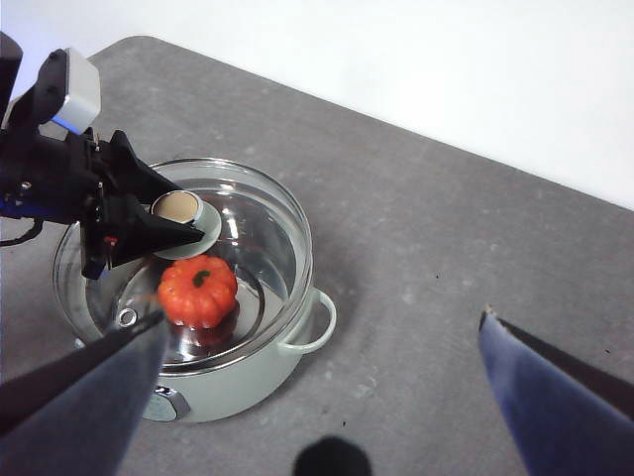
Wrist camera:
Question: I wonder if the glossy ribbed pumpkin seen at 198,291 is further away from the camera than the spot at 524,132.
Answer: No

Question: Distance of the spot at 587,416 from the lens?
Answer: 8.6 cm

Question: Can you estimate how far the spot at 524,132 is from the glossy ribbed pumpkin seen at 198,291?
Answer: 57.6 cm

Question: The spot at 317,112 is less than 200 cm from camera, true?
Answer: Yes

